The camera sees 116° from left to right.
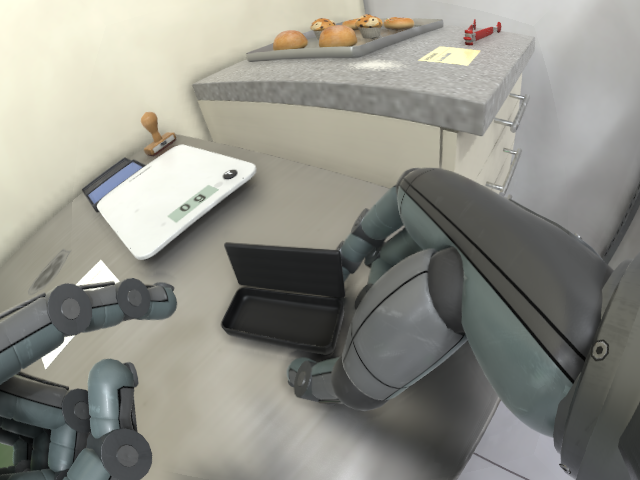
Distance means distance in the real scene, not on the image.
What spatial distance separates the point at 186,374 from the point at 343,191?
0.219 m

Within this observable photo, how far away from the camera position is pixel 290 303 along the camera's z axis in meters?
0.225

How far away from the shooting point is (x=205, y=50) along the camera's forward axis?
57.8cm

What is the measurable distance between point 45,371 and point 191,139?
17.25 inches

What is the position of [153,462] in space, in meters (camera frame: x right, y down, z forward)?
(-0.108, 0.145, 0.150)

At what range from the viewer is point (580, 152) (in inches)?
28.58

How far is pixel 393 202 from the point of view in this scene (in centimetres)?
15.1

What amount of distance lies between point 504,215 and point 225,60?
734 millimetres

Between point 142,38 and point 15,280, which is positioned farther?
point 142,38

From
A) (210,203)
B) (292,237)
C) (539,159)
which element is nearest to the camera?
(292,237)

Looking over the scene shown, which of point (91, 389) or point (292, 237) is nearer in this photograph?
point (91, 389)

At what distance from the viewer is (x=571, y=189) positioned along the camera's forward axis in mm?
819

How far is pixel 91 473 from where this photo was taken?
0.062 meters

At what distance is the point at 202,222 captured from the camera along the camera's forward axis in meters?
0.322

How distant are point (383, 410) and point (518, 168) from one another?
1.063m

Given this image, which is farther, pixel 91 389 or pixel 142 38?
pixel 142 38

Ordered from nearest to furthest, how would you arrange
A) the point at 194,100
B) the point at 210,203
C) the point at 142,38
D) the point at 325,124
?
the point at 210,203 < the point at 325,124 < the point at 142,38 < the point at 194,100

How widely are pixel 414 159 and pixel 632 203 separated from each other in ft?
2.974

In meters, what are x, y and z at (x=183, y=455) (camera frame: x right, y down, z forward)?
(-0.086, 0.135, 0.154)

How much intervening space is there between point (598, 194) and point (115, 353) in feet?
4.062

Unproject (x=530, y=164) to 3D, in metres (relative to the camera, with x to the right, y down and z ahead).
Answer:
(0.711, -0.255, 0.885)

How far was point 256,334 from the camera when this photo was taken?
200 mm

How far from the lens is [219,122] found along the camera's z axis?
2.010 feet
